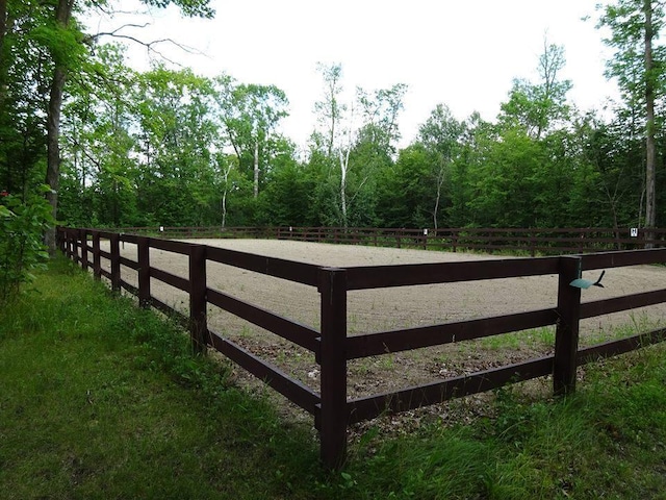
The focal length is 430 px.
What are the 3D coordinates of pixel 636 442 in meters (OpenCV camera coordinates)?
(1.91, 1.21, 2.72)

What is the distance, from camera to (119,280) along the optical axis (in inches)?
270

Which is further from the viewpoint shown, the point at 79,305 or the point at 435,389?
the point at 79,305

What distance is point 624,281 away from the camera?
386 inches

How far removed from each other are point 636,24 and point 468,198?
14.9 metres

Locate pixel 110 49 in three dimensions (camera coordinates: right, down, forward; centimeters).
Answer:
(-820, -739, 1592)

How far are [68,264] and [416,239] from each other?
15773mm

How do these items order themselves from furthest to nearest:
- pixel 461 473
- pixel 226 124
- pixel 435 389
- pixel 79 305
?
1. pixel 226 124
2. pixel 79 305
3. pixel 435 389
4. pixel 461 473

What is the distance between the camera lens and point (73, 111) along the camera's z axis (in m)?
16.1

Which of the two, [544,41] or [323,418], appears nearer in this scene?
[323,418]

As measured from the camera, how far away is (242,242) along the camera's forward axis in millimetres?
29062

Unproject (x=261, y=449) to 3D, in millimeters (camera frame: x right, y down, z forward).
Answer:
(-420, 1173, 2541)

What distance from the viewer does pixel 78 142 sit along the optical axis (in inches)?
647

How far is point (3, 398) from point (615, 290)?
31.8 feet

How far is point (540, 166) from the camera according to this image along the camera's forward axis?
24.1 meters

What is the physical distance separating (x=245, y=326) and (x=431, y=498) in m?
3.72

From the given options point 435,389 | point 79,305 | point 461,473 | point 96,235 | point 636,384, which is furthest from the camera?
point 96,235

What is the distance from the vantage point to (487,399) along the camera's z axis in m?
3.34

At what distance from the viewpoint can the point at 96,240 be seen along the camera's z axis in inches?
314

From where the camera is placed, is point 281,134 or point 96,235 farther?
point 281,134

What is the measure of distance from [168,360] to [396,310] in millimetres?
3612

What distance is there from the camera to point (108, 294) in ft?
22.8

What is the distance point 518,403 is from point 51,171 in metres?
14.0
